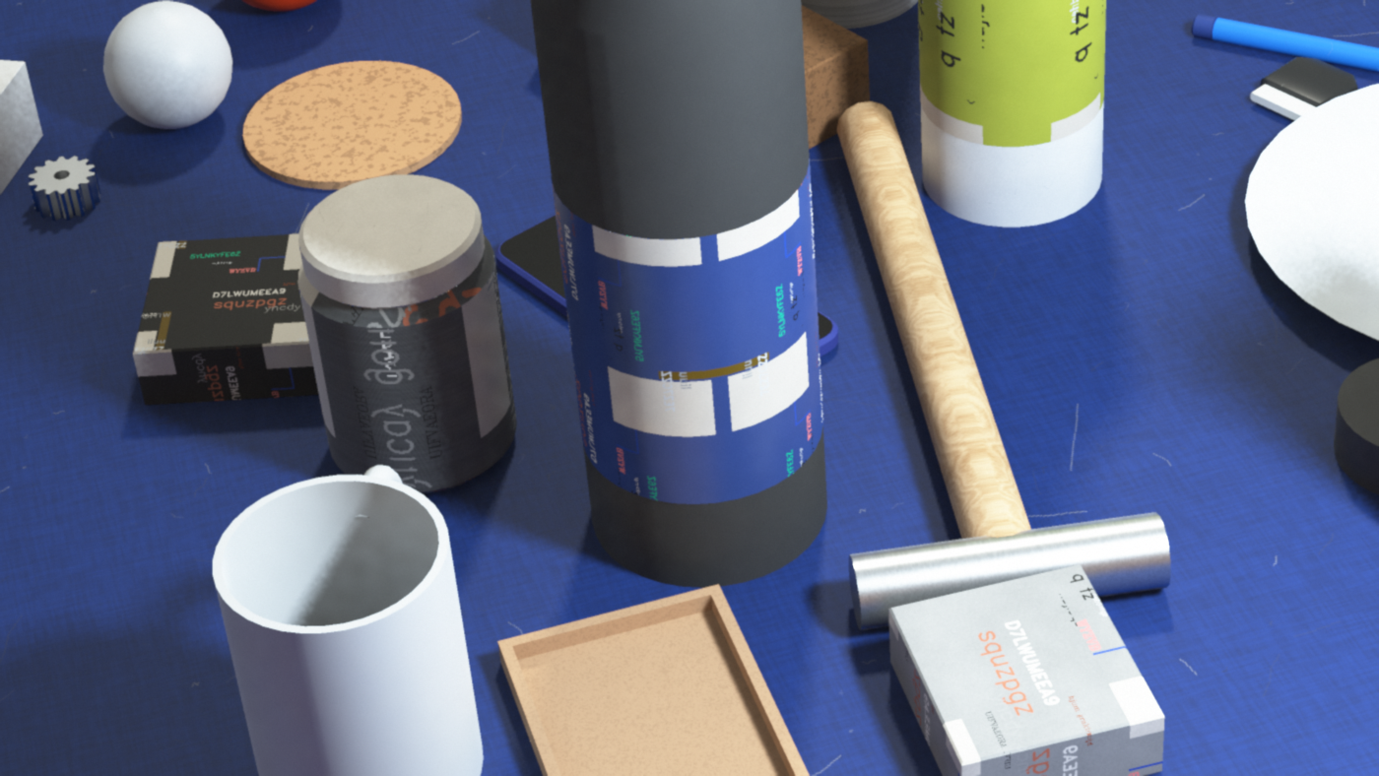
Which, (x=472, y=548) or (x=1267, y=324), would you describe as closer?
(x=472, y=548)

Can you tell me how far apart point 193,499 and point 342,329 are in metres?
0.107

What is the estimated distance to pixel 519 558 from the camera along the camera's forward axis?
1.082 m

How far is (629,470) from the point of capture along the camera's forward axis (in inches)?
40.87

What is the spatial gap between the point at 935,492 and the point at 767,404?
0.104 m

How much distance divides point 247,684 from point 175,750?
8.3 cm

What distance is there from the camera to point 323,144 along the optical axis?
1300 mm

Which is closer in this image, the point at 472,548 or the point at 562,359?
the point at 472,548

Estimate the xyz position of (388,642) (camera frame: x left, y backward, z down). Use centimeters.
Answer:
(9.4, -92.3, 8.0)

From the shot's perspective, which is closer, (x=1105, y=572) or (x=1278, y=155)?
(x=1105, y=572)

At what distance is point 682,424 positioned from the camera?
3.331 ft

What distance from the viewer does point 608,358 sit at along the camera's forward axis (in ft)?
3.316

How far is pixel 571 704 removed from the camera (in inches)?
40.00

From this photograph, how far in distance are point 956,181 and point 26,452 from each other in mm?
393

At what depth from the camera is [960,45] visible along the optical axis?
1177 millimetres

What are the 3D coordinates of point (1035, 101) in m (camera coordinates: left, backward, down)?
(-0.139, -1.185, -0.115)

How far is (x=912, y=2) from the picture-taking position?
136.3 cm
